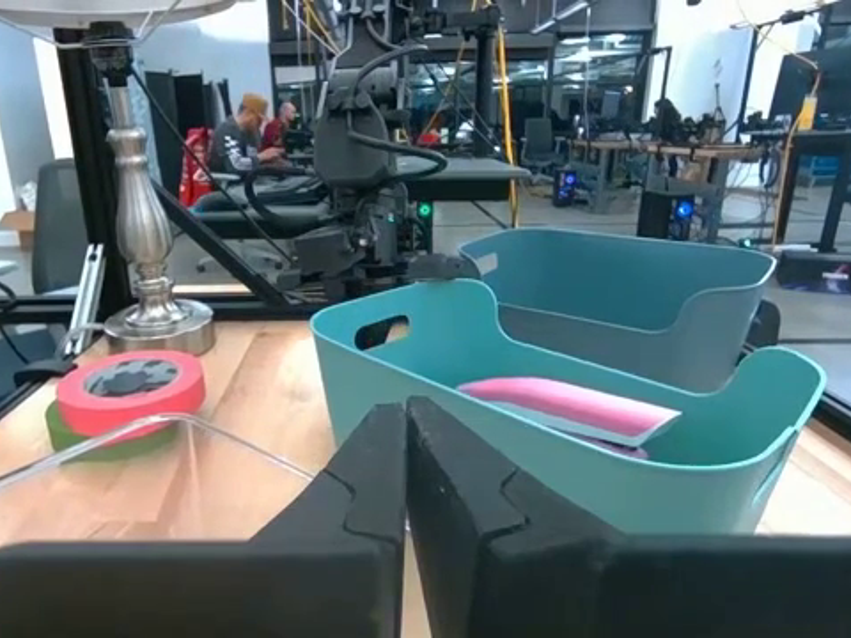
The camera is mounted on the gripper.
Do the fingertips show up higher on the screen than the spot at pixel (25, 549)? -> Yes.
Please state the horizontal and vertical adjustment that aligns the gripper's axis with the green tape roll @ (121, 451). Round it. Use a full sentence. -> Along its own axes, the gripper should go toward the green tape roll @ (121, 451) by 19 cm left and 20 cm down.
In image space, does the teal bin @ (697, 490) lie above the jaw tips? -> No.
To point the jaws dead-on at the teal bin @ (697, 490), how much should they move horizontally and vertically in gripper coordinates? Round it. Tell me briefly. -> The gripper should go 12 cm right and 8 cm down.
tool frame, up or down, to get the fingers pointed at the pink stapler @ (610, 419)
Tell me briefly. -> Move the gripper down.
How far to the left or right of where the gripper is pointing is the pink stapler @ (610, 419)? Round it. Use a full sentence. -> The sideways correction needed to align the end effector with the pink stapler @ (610, 419) is 15 cm right.
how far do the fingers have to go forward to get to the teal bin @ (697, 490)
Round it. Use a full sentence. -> The gripper's remaining advance to be level with the teal bin @ (697, 490) is 8 cm.
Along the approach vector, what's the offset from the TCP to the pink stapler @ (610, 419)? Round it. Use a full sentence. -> The approach depth from the fingertips to the pink stapler @ (610, 419) is about 21 cm.
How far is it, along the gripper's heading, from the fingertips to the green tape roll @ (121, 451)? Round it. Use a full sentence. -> To be level with the green tape roll @ (121, 451), the gripper must still advance 30 cm.
